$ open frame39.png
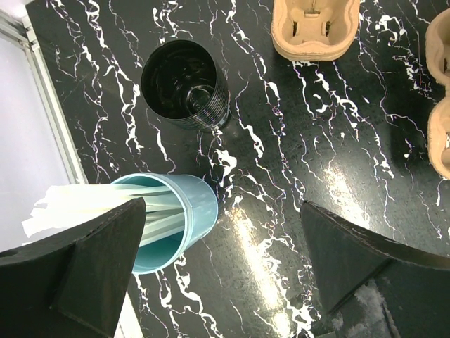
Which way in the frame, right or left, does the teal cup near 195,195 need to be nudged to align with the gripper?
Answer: right
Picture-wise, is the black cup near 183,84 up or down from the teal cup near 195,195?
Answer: up
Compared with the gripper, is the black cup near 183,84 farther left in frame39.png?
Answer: yes
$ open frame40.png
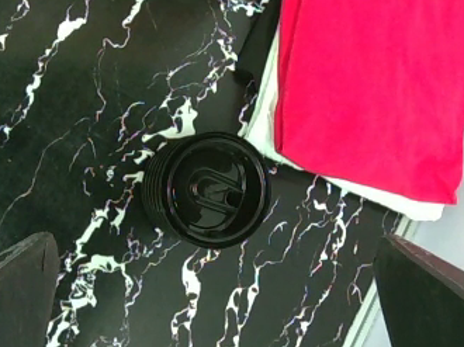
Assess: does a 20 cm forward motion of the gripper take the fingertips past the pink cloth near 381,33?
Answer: no
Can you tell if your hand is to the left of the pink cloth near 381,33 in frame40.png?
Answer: yes
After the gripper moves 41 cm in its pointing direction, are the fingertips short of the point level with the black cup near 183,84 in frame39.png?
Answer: no
